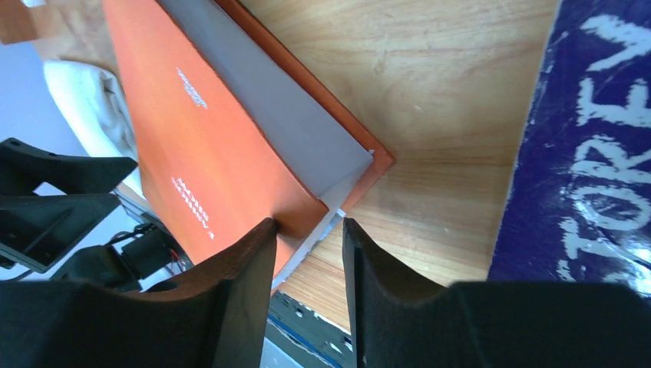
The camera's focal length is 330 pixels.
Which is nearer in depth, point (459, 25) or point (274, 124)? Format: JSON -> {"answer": "point (459, 25)"}
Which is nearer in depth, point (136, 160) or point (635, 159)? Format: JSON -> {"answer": "point (635, 159)"}
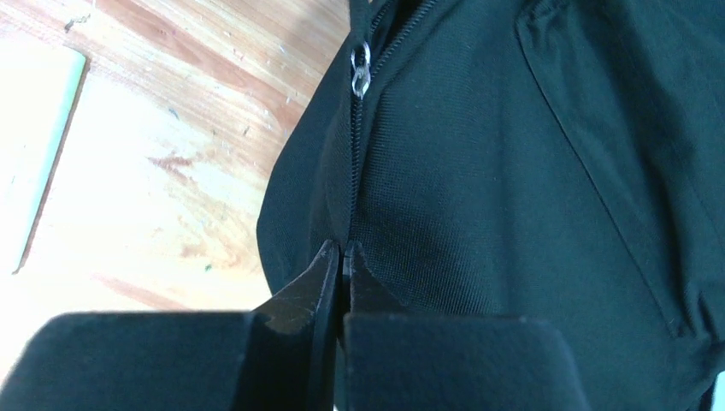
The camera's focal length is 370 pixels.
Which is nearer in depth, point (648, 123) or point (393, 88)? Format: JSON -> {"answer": "point (393, 88)"}
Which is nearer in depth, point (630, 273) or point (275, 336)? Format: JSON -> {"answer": "point (275, 336)"}
